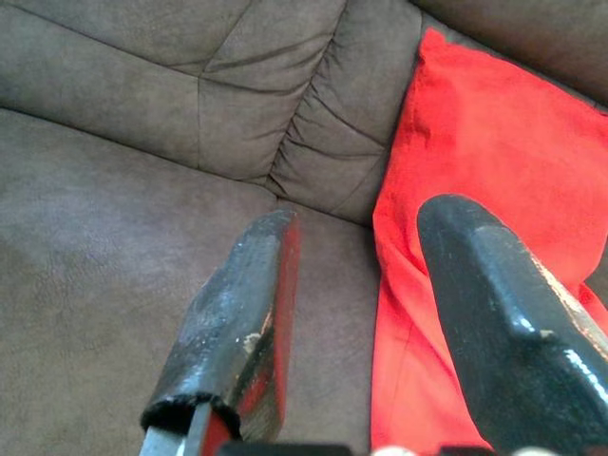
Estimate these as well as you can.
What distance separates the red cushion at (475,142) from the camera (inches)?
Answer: 19.2 in, roughly.
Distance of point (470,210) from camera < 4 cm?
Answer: No
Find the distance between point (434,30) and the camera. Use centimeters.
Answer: Estimated at 51.5 cm.
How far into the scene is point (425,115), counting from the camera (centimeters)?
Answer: Looks like 51.0 cm.
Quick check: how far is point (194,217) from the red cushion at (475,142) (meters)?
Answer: roughly 0.370 m
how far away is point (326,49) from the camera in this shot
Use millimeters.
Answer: 529 mm from the camera.
